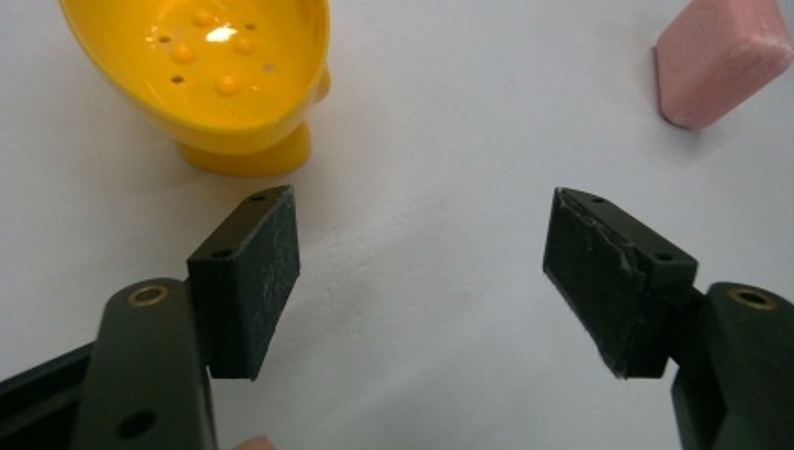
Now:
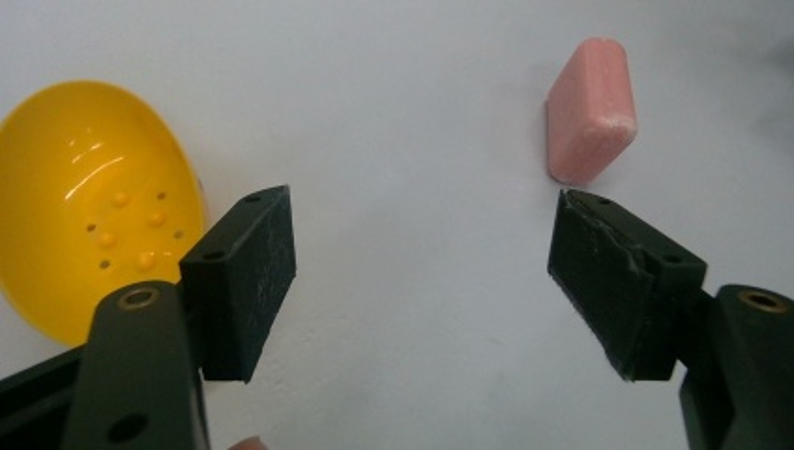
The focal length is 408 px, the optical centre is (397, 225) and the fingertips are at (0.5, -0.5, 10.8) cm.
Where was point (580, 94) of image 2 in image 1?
[723, 16]
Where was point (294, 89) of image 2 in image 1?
out of view
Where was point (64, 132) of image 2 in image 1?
out of view
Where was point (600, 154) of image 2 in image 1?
[740, 84]
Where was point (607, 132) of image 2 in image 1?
[764, 51]
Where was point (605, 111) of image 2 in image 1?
[760, 30]
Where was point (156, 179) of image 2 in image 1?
[245, 9]
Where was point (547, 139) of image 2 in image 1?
[658, 81]
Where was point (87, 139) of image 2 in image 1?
out of view
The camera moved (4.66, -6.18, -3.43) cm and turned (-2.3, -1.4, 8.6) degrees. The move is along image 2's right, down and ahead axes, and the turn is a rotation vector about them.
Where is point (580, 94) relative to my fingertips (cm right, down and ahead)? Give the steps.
In image 1: (723, 16)
Lens distortion: small
Without the rotation = (723, 16) rotated by (2.3, 1.4, -8.6) degrees = (710, -59)
Disparity in y = -59 - 94 = -153 px
Pixels from centre = -59 - 225 = -284 px
Depth = (focal length * move down - pixels from centre * move ahead) / disparity = (408 * (-6.18) - (-284) * (-3.43)) / (-153) = (-2521.44 - 974.12) / (-153) = -3495.56 / (-153) = 22.8 cm
Right of the camera = (x - centre x) * depth / focal length = (580 - 397) * 22.8 / 408 = 10.2 cm
Down from the camera = (y - centre y) * depth / focal length = (94 - 225) * 22.8 / 408 = -7.3 cm
From the fingertips = (right, down, depth) - fingertips = (10.2, -7.3, 22.8) - (0.5, -0.5, 10.8) = (9.7, -6.8, 12.0) cm
Is that point where the fingertips would close? no
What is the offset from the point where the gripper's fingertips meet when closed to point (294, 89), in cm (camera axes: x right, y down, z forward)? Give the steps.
In image 1: out of view, so can't triangulate
Estimated depth ~ 26.3 cm
Right of the camera = (x - centre x) * depth / focal length = (294 - 397) * 26.3 / 408 = -6.6 cm
Down from the camera = (y - centre y) * depth / focal length = (89 - 225) * 26.3 / 408 = -8.8 cm
From the fingertips = (right, down, depth) - fingertips = (-6.6, -8.8, 26.3) - (0.5, -0.5, 10.8) = (-7.1, -8.3, 15.5) cm
Is that point where the fingertips would close? no
